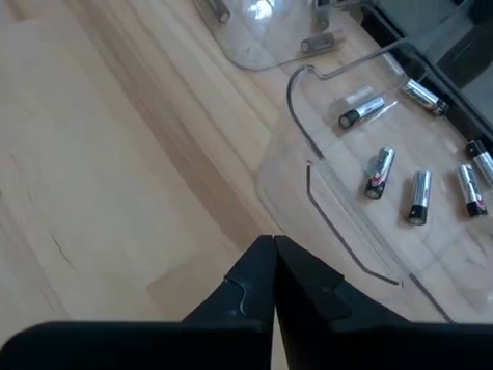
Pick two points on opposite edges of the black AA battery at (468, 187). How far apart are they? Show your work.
True span ≈ 4.8 cm
Edges: (462, 166), (478, 215)
Span in pixels = √((478 - 462)² + (215 - 166)²) = 52 px
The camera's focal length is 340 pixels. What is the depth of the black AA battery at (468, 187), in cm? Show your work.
Depth = focal length · true span / span in pixels = 340 · 4.8 / 52 = 31.4 cm
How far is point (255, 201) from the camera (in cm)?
26.7
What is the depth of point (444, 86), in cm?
34.9
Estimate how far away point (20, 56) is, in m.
0.266
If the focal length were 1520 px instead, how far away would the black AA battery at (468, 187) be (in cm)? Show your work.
Depth = focal length · true span / span in pixels = 1520 · 4.8 / 52 = 140.3 cm
